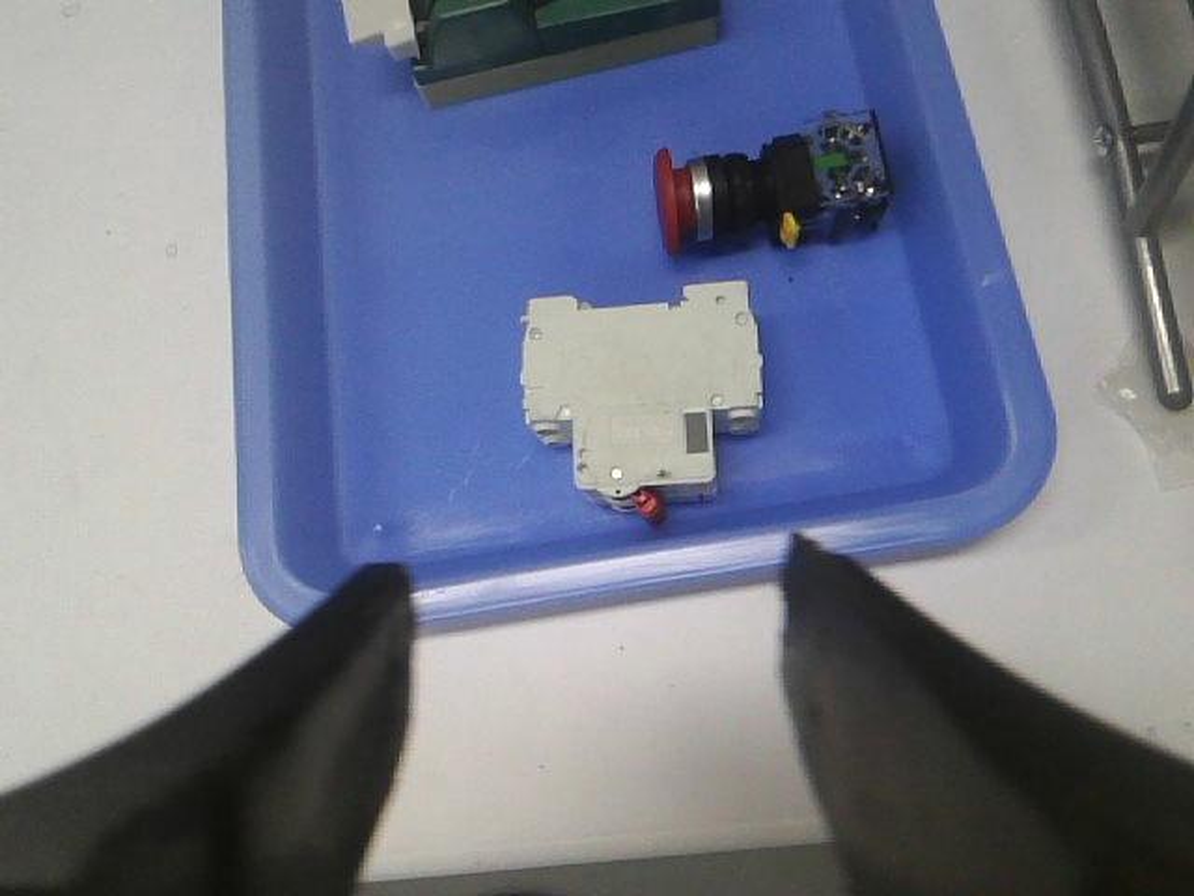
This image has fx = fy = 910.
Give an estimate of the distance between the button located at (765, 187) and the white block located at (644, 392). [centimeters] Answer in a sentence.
distance from the button located at (765, 187) to the white block located at (644, 392) is roughly 8.5 cm
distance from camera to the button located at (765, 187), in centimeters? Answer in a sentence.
From where the picture was taken, the button located at (765, 187) is about 31.2 cm away.
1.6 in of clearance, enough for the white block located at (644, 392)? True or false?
False.
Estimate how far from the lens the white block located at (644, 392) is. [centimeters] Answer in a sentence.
Measured from the camera, the white block located at (644, 392) is 28.9 cm away.
